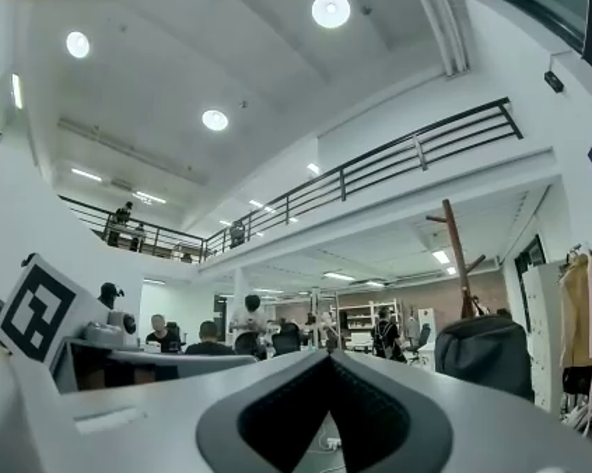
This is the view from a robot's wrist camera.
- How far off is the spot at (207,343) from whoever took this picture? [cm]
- 181.8cm
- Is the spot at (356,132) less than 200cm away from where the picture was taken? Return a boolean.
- false
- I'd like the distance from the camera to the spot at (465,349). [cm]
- 44.6cm
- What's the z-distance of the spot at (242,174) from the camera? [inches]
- 231.9in
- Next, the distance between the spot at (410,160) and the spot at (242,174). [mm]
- 4541mm
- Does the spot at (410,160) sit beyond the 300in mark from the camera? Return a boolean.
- false
